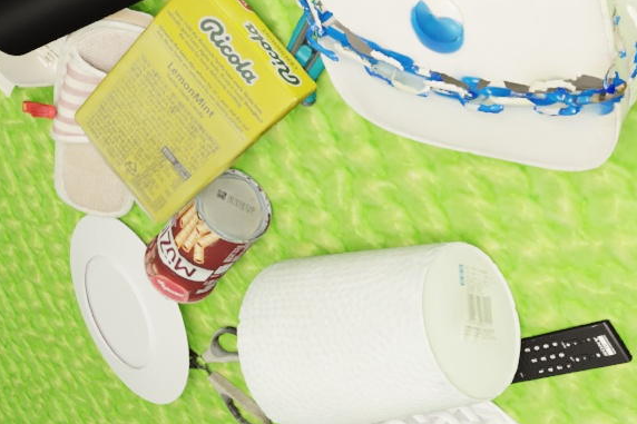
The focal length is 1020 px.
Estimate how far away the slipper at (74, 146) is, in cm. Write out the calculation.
Edge pixels: (126, 8), (107, 217)
Real size parallel to the image plane ≈ 18.5 cm
Size in pixels = √((126 - 107)² + (217 - 8)²) = 210 px
Depth = focal length × real size / size in pixels = 1020 × 18.5 / 210 = 89.9 cm
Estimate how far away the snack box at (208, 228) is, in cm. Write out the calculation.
Edge pixels: (256, 182), (158, 291)
Real size parallel to the image plane ≈ 12.6 cm
Size in pixels = √((256 - 158)² + (291 - 182)²) = 147 px
Depth = focal length × real size / size in pixels = 1020 × 12.6 / 147 = 87.4 cm
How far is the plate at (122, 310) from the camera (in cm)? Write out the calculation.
Edge pixels: (79, 219), (177, 398)
Real size parallel to the image plane ≈ 21.0 cm
Size in pixels = √((177 - 79)² + (398 - 219)²) = 204 px
Depth = focal length × real size / size in pixels = 1020 × 21.0 / 204 = 105.0 cm
